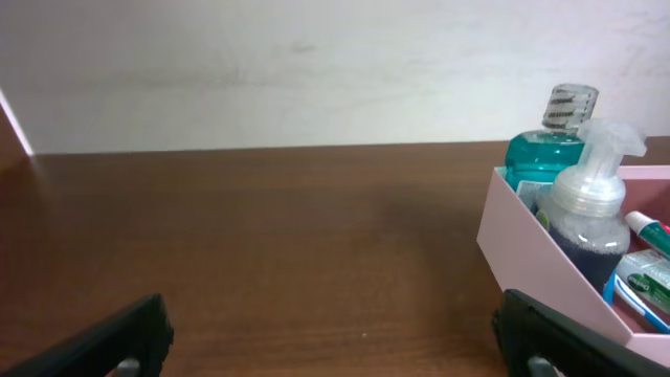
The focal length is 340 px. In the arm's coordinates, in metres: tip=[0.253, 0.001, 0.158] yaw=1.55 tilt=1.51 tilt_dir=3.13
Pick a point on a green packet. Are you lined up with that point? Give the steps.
Green packet: pixel (643, 268)
Where the gripper would land if lowered vertically: below the picture
Offset right in the picture ≈ 0.271 m
Offset up in the picture ≈ 0.162 m
Picture right, in the arm's axes = (cos(yaw), sin(yaw)) = (cos(1.55), sin(1.55)) = (0.021, 1.000)
Picture up, in the arm's axes = (-sin(yaw), cos(yaw)) = (-1.000, 0.021)
Move = offset right × picture right + offset up × picture up = 0.271 × (0.021, 1.000) + 0.162 × (-1.000, 0.021) = (-0.156, 0.274) m
Goal = tip + move = (0.253, 0.001) + (-0.156, 0.274) = (0.097, 0.275) m
Length of the move = √((-0.156)² + 0.274²) = 0.315 m
Lined up (within 0.02 m)? 0.315 ≥ 0.02, so no
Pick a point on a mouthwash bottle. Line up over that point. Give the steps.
Mouthwash bottle: pixel (545, 150)
Where the gripper would land if lowered vertically: below the picture
Offset right in the picture ≈ 0.178 m
Offset up in the picture ≈ 0.203 m
Picture right, in the arm's axes = (cos(yaw), sin(yaw)) = (cos(1.55), sin(1.55)) = (0.021, 1.000)
Picture up, in the arm's axes = (-sin(yaw), cos(yaw)) = (-1.000, 0.021)
Move = offset right × picture right + offset up × picture up = 0.178 × (0.021, 1.000) + 0.203 × (-1.000, 0.021) = (-0.199, 0.182) m
Goal = tip + move = (0.253, 0.001) + (-0.199, 0.182) = (0.054, 0.183) m
Length of the move = √((-0.199)² + 0.182²) = 0.270 m
Lined up before moving (within 0.02 m)? 0.270 ≥ 0.02, so no
